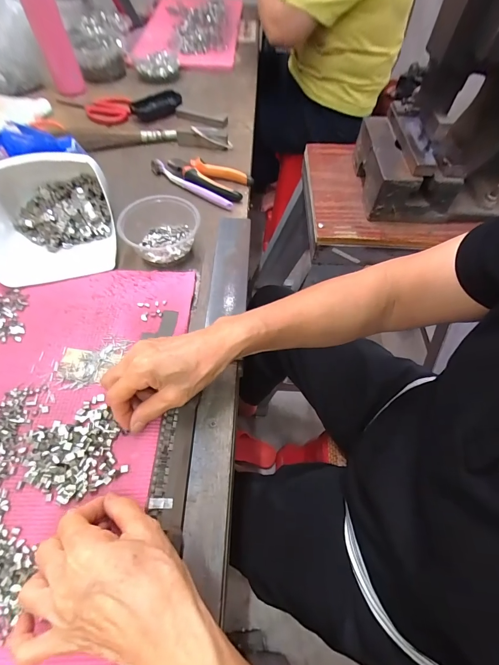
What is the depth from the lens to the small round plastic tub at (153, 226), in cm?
45.1
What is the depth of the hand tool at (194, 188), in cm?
54.2
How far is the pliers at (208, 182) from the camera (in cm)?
54.4
